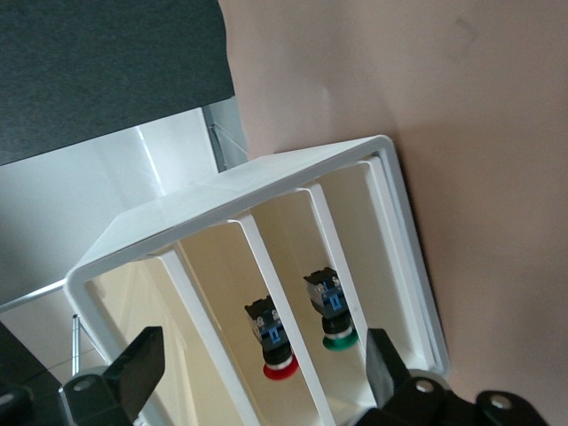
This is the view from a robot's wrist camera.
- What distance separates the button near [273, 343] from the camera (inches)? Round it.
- 14 in
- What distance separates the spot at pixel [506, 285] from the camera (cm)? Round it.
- 27 cm
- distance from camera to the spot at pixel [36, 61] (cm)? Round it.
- 210 cm
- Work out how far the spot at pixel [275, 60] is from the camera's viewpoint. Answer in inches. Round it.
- 19 in
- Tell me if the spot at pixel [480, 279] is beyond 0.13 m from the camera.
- yes
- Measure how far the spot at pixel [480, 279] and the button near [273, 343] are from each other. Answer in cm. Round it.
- 20 cm
